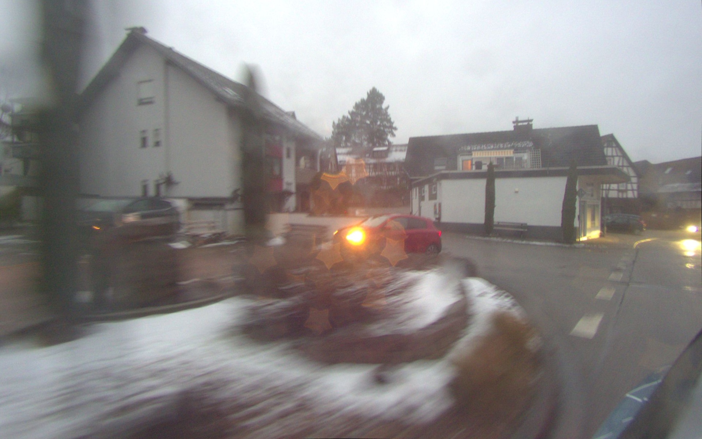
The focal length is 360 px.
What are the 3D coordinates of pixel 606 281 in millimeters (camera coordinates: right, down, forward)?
(6162, 1519, 8591)

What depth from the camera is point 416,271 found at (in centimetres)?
779

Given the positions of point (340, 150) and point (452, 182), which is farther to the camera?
point (340, 150)

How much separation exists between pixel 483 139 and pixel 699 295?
32.3m

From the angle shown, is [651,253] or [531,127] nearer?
[651,253]

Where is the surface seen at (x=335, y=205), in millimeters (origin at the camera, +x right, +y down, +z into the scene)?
(-624, -546, 20640)

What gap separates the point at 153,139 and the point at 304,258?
20.5 metres

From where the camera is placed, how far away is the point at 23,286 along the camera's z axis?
3438 millimetres

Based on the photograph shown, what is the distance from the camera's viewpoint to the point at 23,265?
343 cm

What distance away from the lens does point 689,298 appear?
22.5 ft

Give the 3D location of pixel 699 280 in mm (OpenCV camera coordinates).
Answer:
(8684, 1540, 8915)

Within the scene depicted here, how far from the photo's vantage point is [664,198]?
47.4 metres

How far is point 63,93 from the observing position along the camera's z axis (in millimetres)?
3640

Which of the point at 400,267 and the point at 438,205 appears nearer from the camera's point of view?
the point at 400,267

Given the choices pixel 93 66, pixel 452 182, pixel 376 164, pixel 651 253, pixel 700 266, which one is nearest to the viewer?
pixel 93 66

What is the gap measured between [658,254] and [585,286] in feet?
35.6

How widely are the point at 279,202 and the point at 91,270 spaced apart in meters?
20.3

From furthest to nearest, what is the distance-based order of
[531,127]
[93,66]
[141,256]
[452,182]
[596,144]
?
[531,127] → [596,144] → [452,182] → [141,256] → [93,66]

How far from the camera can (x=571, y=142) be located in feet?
110

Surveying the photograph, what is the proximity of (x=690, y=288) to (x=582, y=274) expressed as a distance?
2.25 meters

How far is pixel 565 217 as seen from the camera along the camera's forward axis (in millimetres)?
20527

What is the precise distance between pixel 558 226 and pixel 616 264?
11777 millimetres

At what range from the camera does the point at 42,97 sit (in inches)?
141
